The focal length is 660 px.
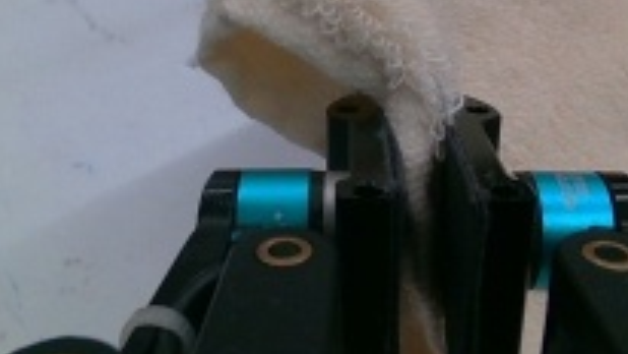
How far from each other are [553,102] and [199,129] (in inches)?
4.82

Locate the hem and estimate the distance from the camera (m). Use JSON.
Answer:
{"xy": [382, 47], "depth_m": 0.105}

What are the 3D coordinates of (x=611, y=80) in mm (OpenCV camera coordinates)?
(77, -25, 166)

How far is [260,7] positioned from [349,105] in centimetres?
2.3

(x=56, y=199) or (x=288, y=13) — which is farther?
(x=56, y=199)

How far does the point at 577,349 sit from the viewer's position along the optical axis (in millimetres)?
70

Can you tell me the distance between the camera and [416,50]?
107 mm

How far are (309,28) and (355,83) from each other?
1.2 centimetres

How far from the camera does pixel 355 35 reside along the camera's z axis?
0.10 meters

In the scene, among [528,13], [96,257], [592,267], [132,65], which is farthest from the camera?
[132,65]

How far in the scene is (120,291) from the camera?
19.4 cm

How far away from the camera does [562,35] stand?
0.532ft

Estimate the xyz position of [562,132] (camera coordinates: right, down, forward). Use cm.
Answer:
(6.0, -1.1, 15.6)

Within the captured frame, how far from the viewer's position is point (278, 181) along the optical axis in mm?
88

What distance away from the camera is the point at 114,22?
0.858 feet

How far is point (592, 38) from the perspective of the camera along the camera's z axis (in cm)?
16.6

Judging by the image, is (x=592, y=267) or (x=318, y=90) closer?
(x=592, y=267)

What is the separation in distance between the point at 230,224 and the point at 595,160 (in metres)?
0.11
